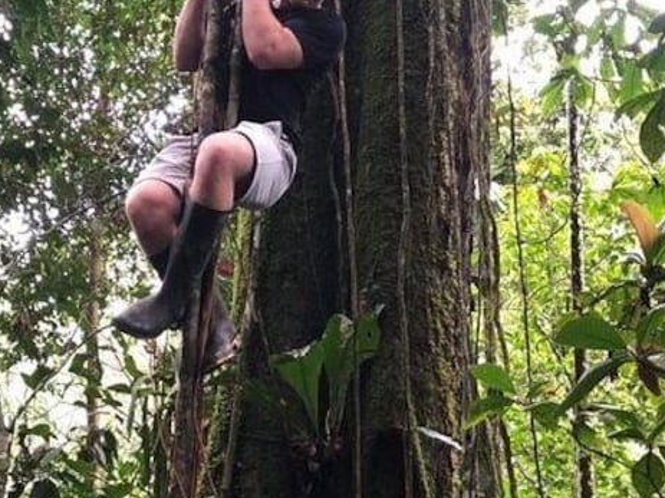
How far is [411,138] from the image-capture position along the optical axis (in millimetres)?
2584

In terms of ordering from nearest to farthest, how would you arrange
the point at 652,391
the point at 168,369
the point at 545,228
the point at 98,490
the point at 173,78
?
the point at 652,391 < the point at 168,369 < the point at 98,490 < the point at 173,78 < the point at 545,228

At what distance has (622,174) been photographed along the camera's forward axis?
5499 mm

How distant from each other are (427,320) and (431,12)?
842 mm

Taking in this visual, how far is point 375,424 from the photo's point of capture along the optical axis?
231cm

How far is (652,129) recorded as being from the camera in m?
2.16

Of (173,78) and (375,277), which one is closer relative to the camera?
(375,277)

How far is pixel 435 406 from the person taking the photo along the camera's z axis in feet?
7.88

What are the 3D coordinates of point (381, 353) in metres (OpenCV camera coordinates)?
(0.12, 0.26, 2.39)

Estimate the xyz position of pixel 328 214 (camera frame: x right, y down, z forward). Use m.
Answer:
(-0.01, -0.10, 2.66)

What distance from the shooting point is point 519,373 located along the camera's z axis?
7.57 meters

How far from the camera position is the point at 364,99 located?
267 centimetres

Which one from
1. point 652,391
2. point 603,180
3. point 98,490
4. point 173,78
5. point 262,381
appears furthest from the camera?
point 603,180

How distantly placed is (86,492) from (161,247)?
133 cm

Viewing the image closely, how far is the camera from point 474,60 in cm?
279

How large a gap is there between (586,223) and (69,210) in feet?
12.8

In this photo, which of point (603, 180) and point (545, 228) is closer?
point (545, 228)

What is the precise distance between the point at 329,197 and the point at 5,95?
2.57 meters

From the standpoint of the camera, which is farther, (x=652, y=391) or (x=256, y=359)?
(x=256, y=359)

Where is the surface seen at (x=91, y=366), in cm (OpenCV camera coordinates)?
(-87, 42, 336)

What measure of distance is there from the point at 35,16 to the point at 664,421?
3.77 metres

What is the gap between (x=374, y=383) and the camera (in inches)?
92.9

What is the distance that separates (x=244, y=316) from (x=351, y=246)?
1.37 feet
